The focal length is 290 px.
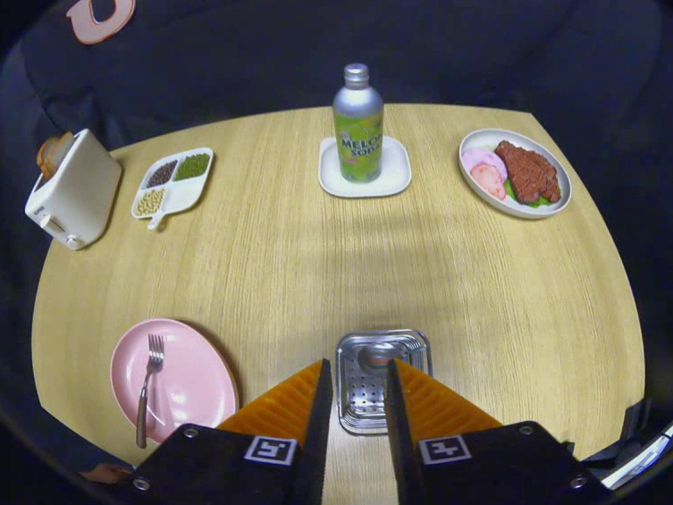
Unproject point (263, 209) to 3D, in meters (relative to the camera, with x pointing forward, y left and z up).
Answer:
(0.425, 0.110, 0.073)

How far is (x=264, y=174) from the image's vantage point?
0.465 metres

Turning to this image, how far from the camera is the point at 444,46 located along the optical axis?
0.421 m

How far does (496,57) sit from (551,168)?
320mm

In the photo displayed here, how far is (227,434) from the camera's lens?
0.071 metres

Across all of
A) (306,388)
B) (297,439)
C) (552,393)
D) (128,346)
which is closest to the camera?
(297,439)

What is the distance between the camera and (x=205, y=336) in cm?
33.5

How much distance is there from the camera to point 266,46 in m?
0.445

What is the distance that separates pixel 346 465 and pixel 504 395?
0.200m

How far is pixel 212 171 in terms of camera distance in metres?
0.486

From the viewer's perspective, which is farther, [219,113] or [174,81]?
[219,113]

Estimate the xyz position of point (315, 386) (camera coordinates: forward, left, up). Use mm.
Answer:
(118, 10, -68)

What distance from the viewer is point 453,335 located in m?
0.302

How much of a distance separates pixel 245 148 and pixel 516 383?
1.990 feet

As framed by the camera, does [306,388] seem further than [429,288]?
No

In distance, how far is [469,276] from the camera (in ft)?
1.103

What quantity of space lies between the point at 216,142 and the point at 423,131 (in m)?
0.413

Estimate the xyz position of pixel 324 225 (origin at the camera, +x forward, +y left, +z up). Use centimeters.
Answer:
(39.9, 1.6, 4.2)

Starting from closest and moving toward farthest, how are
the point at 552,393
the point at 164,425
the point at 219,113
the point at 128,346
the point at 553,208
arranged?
the point at 552,393, the point at 164,425, the point at 128,346, the point at 553,208, the point at 219,113

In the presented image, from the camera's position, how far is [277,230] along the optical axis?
40.3 cm

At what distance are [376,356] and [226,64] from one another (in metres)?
0.690

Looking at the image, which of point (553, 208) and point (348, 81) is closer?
point (348, 81)

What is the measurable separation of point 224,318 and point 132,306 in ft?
0.562
